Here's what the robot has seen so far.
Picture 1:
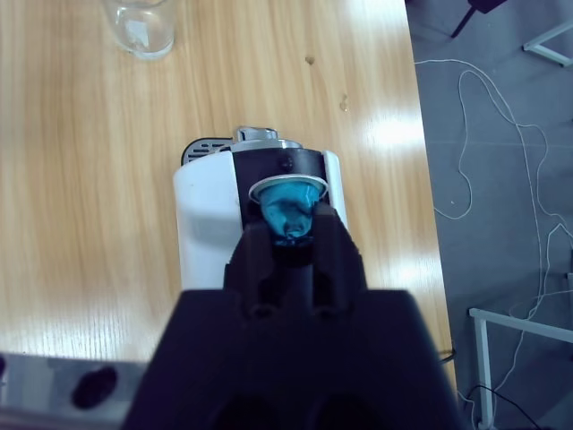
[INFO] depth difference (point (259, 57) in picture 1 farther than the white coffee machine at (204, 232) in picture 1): 232 mm.
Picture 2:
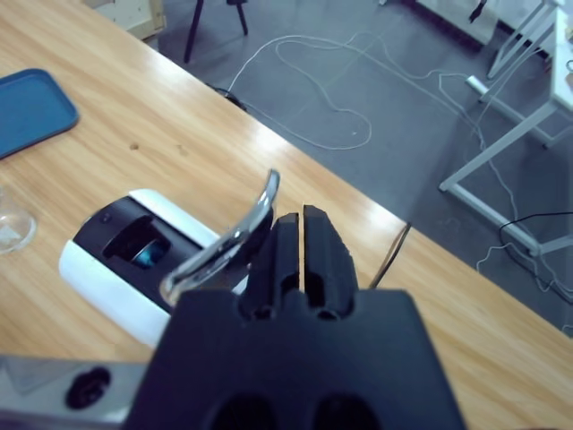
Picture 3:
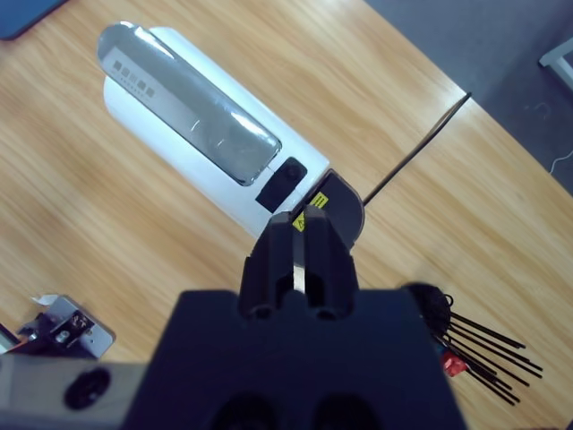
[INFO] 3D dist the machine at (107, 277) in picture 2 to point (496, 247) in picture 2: 1986 mm.
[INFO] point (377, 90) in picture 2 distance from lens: 2019 mm.
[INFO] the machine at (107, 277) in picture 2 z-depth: 186 mm.
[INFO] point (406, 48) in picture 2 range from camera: 2395 mm.
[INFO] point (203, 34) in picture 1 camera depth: 334 mm.
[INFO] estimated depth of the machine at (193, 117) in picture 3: 219 mm.
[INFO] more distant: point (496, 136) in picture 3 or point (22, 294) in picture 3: Point (496, 136) in picture 3.
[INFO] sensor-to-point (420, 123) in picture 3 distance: 462 mm.
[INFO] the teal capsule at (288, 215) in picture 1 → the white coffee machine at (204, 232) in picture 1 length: 47 mm.
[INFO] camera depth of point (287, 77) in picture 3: 448 mm.
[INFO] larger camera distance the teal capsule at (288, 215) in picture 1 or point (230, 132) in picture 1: Point (230, 132) in picture 1.
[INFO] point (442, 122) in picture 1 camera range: 1599 mm.
